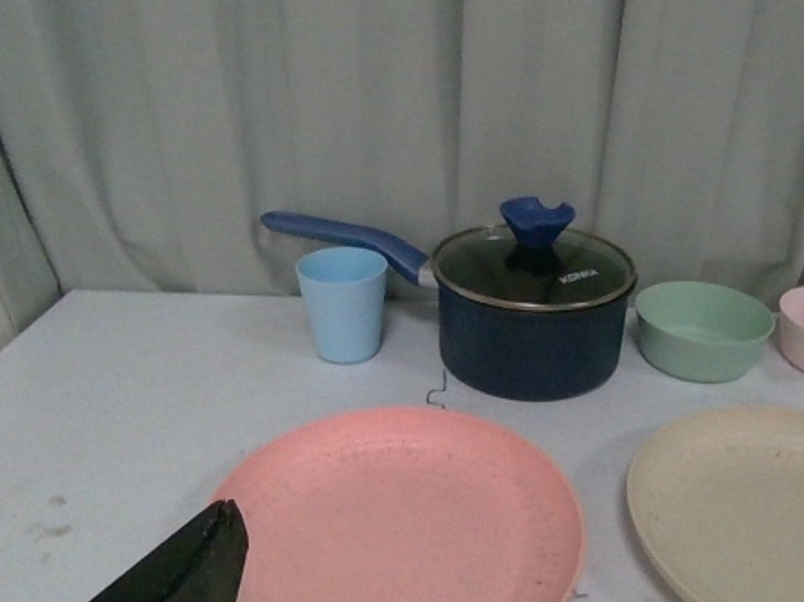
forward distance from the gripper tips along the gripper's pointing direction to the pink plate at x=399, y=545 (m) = 0.249
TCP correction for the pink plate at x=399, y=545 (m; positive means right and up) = (-0.044, -0.253)
